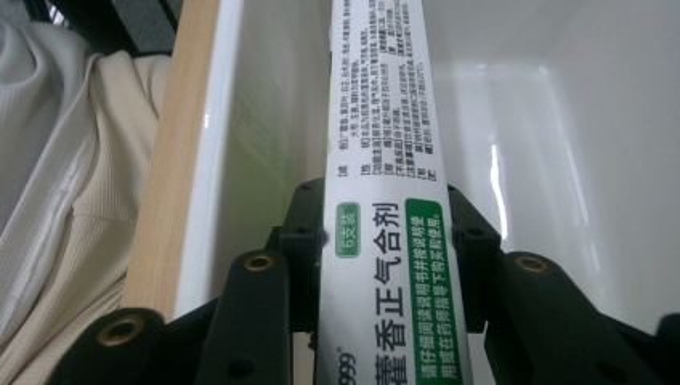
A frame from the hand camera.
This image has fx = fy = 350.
**Tell me the distance from the camera to the pale garment seen at 72,199. Give it in cm. Digits only.**
25.0

**Estimate depth: the spot at pixel 74,180. Give it in cm. Digits only.**
25.5

**What is the direct line distance between the pale garment seen at 72,199 and the spot at pixel 153,262? Give it in cm. Digits only.**
9.4

**i need the depth for the spot at pixel 153,262
Give it in cm. Digits only.**
21.2

**Tell me the distance from the camera to the spot at pixel 526,82. Give it in cm. Digits only.**
23.8

**Give an estimate of the distance between the spot at pixel 420,220 and the spot at pixel 446,69. Give it in cm. Digits only.**
19.9

